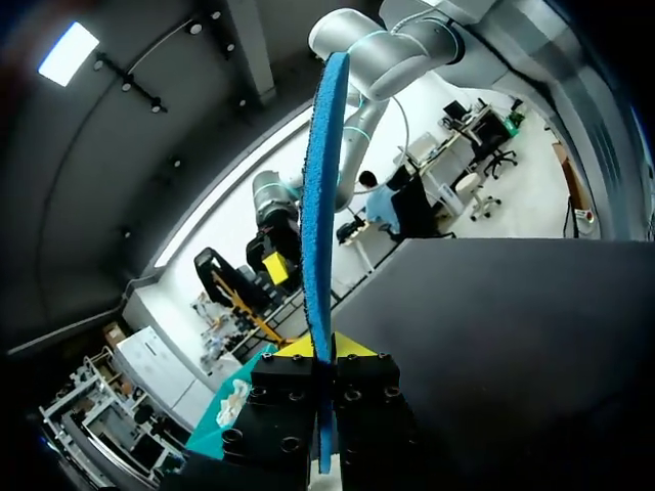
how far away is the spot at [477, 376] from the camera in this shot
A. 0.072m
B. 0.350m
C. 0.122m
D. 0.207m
D.
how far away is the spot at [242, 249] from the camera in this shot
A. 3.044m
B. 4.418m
A.
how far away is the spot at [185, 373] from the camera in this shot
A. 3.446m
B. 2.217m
B.
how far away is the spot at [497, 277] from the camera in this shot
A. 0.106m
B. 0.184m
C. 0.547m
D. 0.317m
D.
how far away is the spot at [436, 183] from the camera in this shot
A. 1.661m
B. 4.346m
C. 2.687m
C.
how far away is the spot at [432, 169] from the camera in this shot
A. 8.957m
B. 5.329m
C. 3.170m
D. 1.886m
C.
